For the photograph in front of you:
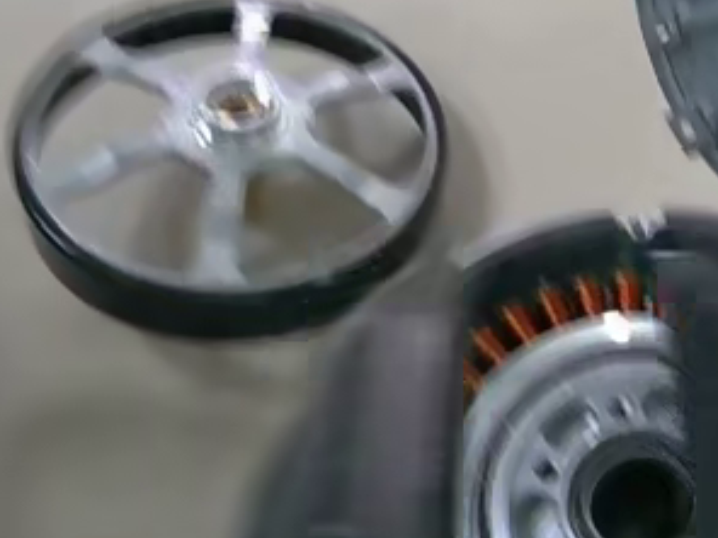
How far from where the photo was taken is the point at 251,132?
0.183 meters

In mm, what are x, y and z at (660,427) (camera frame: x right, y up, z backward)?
(36, -19, -113)

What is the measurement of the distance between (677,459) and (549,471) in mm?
15

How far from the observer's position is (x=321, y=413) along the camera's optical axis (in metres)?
0.077

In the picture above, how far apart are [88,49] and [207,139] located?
39 mm

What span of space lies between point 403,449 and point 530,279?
0.182 feet

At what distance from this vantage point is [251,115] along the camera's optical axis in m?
0.187

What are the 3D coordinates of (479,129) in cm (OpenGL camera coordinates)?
(2.9, 3.3, -22.3)

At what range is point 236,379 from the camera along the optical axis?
19.6 cm

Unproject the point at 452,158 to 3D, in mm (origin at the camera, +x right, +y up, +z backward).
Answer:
(22, 26, -220)

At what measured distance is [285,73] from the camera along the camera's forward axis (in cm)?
21.6

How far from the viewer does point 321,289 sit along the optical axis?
0.172 m

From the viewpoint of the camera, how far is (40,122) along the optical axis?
0.619ft

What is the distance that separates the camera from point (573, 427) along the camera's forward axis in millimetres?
117

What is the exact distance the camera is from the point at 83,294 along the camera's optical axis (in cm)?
17.8
